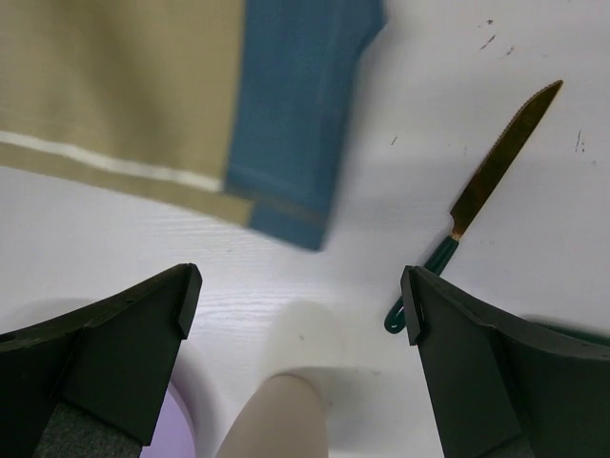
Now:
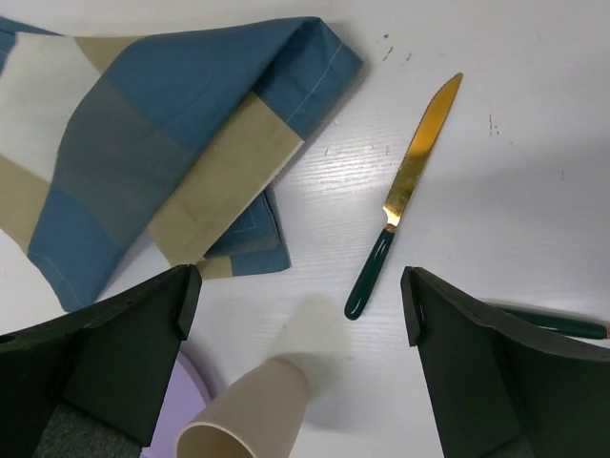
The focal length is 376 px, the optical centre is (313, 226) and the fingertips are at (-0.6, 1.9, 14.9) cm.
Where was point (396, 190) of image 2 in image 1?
[468, 195]
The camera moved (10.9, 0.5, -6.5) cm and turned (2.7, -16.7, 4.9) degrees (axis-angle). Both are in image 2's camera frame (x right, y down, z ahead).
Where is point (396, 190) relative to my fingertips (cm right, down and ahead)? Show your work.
Match in image 1: (468, 195)
Lens distortion: small
Corrected for the turn = (468, 195) rotated by (-2.7, 16.7, -4.9) degrees = (614, 188)
Disparity in x = 614 − 396 = 218 px
Pixels from centre = 614 − 313 = 301 px
Depth = (focal length × move right − pixels from centre × move ahead) ÷ disparity = (376 × 10.9 − 301 × (-6.5)) ÷ 218 = (4098.4 − (-1956.5)) ÷ 218 = 6054.9 ÷ 218 = 27.8 cm
Right of the camera = (x − centre x) × depth ÷ focal length = (396 − 313) × 27.8 ÷ 376 = 6.1 cm
Down from the camera = (y − centre y) × depth ÷ focal length = (190 − 226) × 27.8 ÷ 376 = -2.7 cm
From the fingertips = (right, down, depth) − fingertips = (6.1, -2.7, 27.8) − (-0.6, 1.9, 14.9) = (6.7, -4.6, 12.9) cm
Is that point where the fingertips would close? no
